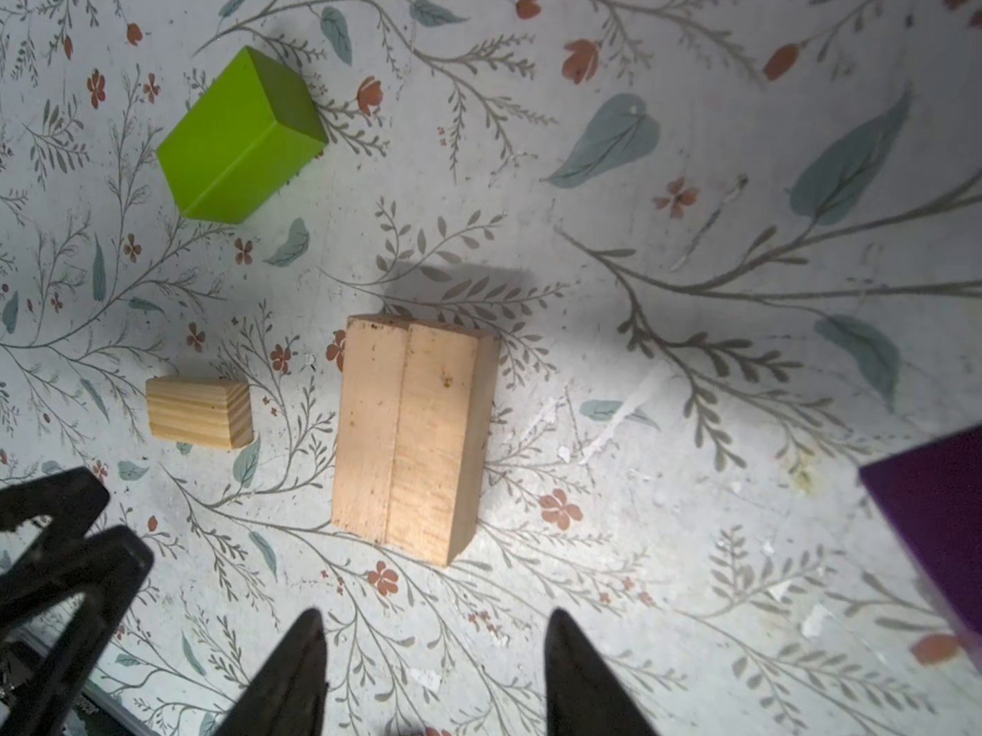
Length of the lime-green block @ (240,137)? In cm, please. Answer in a sentence.
The actual length of the lime-green block @ (240,137) is close to 7.0 cm.

What's the distance from my viewpoint to the lime-green block @ (240,137)? In cm, please. Answer in a sentence.
The distance between the lens and the lime-green block @ (240,137) is 16.9 cm.

